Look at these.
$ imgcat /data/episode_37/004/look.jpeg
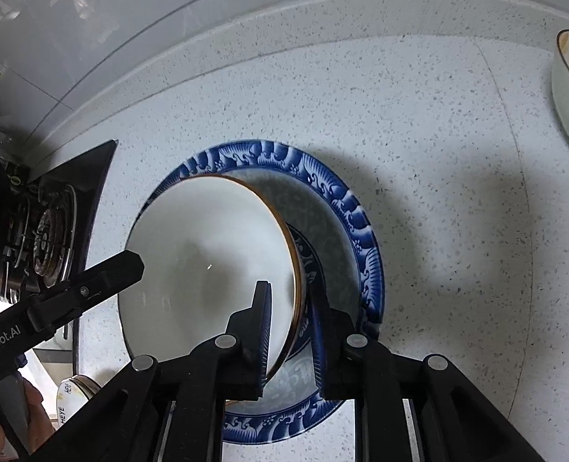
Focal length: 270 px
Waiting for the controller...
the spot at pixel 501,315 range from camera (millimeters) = 120
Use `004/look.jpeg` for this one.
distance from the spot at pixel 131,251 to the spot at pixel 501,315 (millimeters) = 246
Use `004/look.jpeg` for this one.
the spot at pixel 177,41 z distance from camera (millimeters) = 216
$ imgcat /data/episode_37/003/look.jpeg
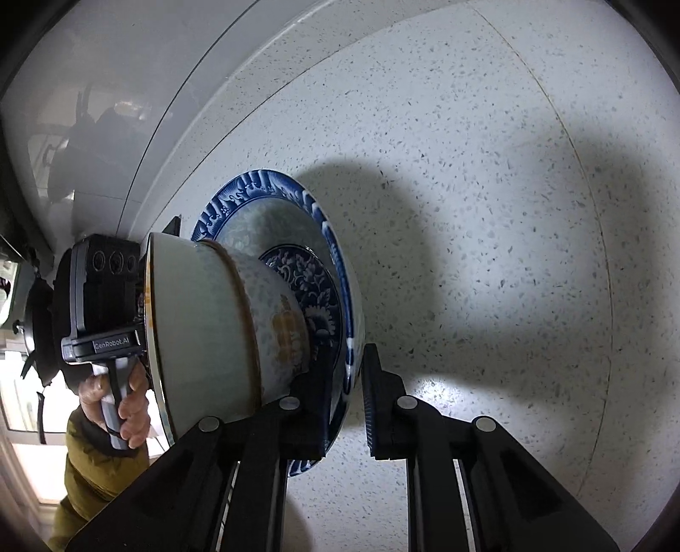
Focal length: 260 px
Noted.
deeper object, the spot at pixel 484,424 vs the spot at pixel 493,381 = spot at pixel 493,381
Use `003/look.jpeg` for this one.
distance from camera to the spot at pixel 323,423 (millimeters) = 73
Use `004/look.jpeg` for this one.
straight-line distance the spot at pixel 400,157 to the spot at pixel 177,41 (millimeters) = 247
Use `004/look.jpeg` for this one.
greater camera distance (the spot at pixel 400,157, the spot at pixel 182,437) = spot at pixel 400,157
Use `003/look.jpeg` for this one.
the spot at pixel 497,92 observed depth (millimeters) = 134
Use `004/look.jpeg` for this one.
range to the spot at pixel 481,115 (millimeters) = 150
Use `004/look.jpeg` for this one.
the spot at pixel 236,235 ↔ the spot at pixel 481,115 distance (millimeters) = 201
